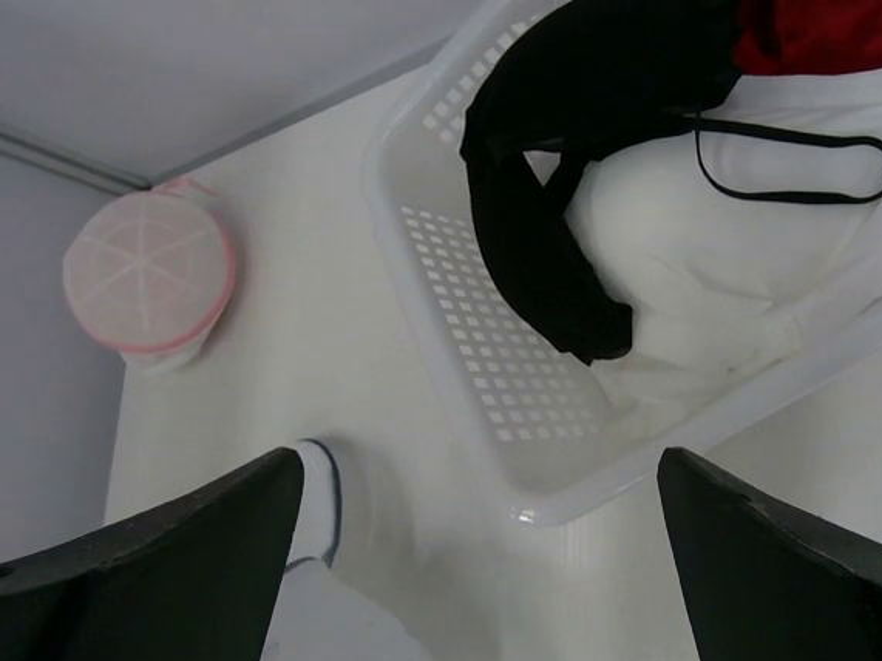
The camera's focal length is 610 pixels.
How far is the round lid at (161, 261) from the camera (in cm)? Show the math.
Real size ≈ 15.9 cm
Endpoints: (89, 333), (209, 214)
Size in pixels = √((209 − 89)² + (333 − 214)²) = 169 px
Depth = focal length × real size ÷ size in pixels = 610 × 15.9 ÷ 169 = 57.4 cm
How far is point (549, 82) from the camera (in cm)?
29.0
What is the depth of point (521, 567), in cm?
37.9
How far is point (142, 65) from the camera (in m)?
0.57
